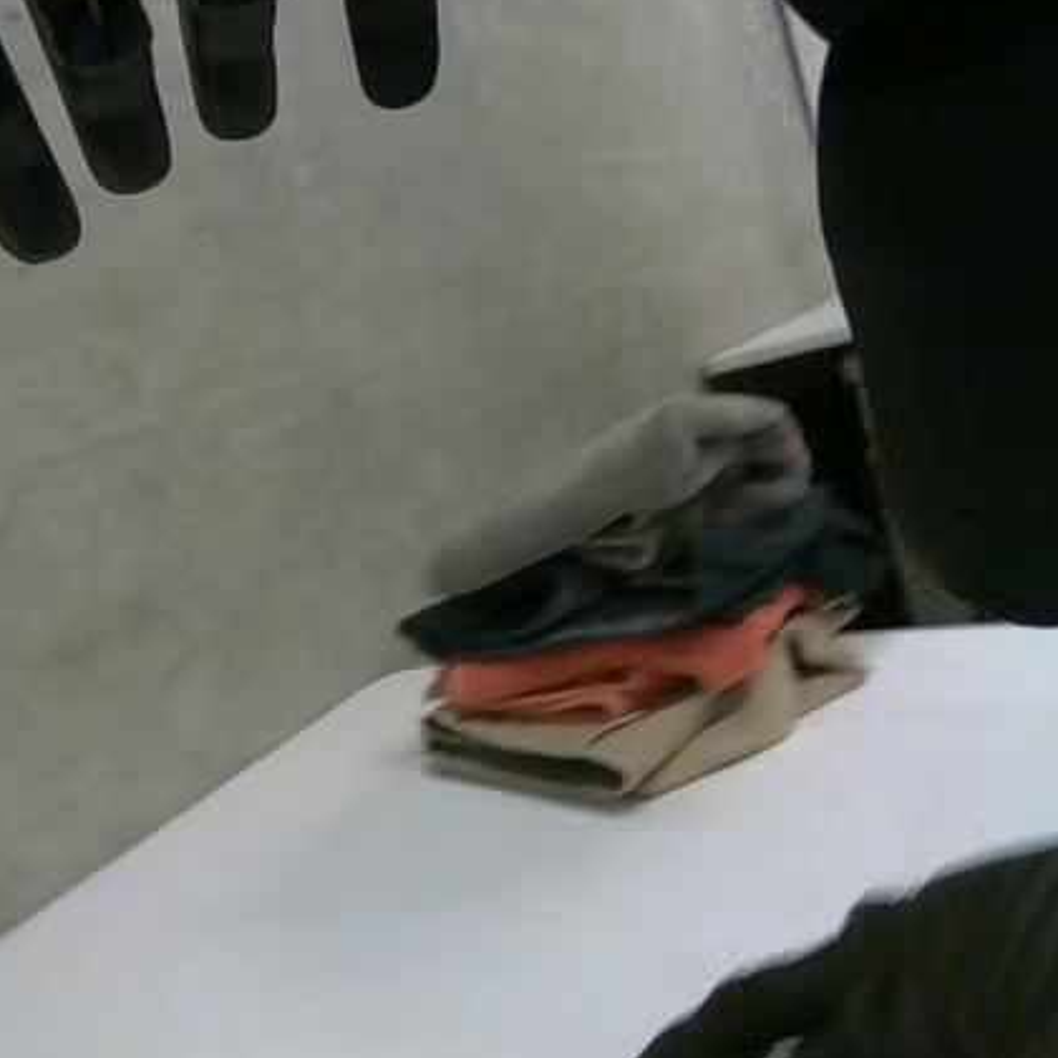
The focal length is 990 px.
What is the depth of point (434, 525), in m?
1.10
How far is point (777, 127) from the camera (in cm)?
229.1
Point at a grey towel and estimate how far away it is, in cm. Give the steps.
Location: (726, 454)
Edge pixels: (430, 580), (793, 424)
Span in the image = √((793 - 430)² + (580 - 424)²) = 395 px
Physical span ≈ 24.9 cm
Distance from the camera = focal length × physical span / span in the image = 990 × 24.9 / 395 = 62.4 cm
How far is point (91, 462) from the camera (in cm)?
78.2
